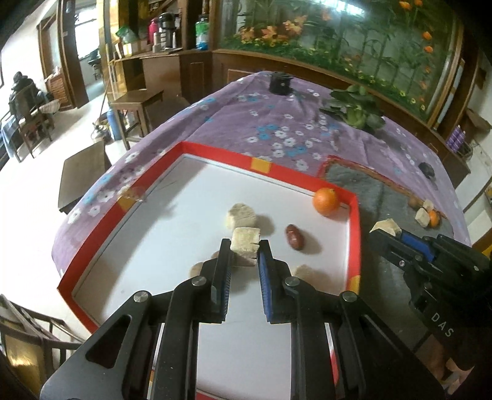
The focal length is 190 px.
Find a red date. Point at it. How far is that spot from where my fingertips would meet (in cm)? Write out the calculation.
Where the fingertips would meet: at (243, 250), depth ≈ 13.1 cm
Red date: at (293, 236), depth ≈ 18.6 cm
Ahead = object depth − fingertip depth = 18.6 − 13.1 = 5.5 cm
Right of the fingertips ≈ 5.1 cm
Down from the fingertips ≈ 0.1 cm
Distance = √(ahead² + right² + down²) = √(5.5² + 5.1² + 0.1²) = 7.5 cm
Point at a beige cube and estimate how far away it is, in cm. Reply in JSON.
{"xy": [246, 239], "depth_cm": 11.0}
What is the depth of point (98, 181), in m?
0.226
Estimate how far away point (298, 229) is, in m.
0.194
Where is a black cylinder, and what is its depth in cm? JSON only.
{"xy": [280, 81], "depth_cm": 44.9}
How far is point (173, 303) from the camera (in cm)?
6.3
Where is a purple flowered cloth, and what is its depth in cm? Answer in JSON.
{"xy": [276, 122], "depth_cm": 37.0}
